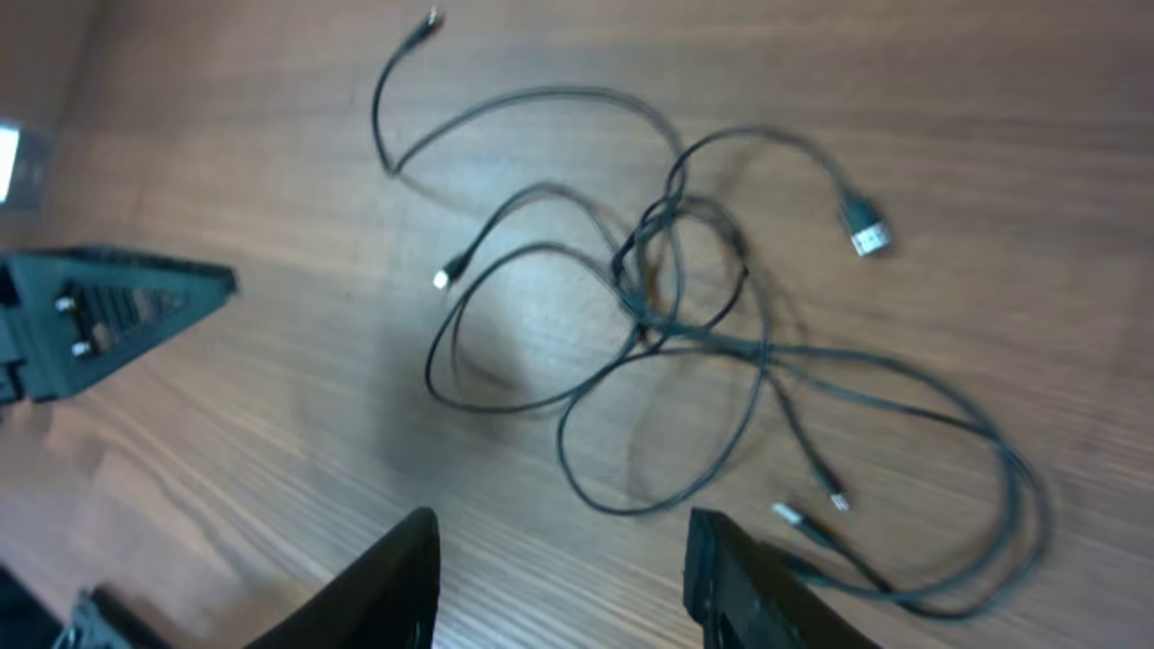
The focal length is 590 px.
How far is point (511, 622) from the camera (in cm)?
36.5
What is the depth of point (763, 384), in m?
0.322
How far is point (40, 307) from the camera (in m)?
0.254
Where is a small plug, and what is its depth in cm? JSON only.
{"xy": [862, 219], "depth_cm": 30.7}
